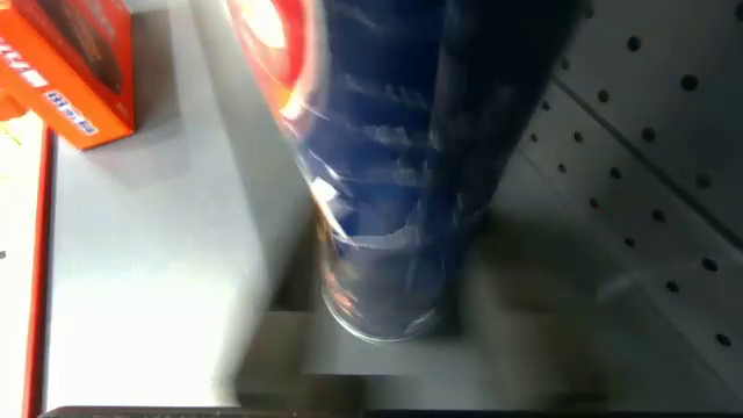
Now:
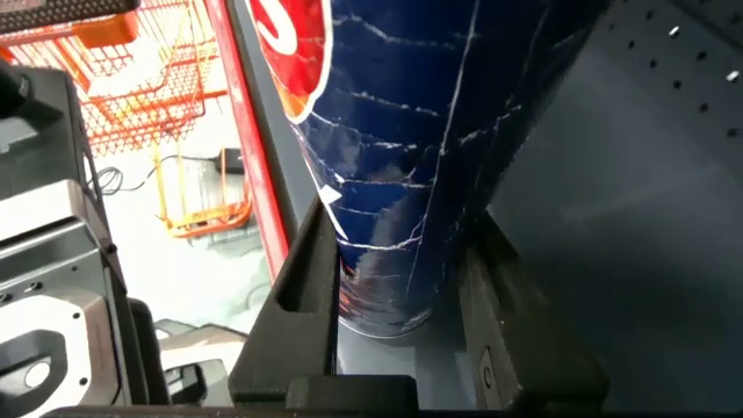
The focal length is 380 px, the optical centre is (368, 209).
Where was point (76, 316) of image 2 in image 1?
out of view
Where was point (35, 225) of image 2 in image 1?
out of view
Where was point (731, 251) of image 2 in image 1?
out of view
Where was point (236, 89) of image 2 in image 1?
[34, 208]
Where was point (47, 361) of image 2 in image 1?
out of view
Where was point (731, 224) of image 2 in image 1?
[635, 389]
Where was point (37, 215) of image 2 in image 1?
out of view
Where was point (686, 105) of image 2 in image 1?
[580, 195]
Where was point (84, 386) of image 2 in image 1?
out of view
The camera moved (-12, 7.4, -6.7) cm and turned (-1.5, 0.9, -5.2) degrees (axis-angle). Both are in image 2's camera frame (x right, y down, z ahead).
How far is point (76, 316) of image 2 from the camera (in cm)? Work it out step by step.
Same point in image 1: out of view, so can't triangulate
Depth by eye ~ 33.2 cm
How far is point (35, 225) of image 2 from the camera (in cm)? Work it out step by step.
Same point in image 1: out of view, so can't triangulate
Depth by eye ~ 36.4 cm
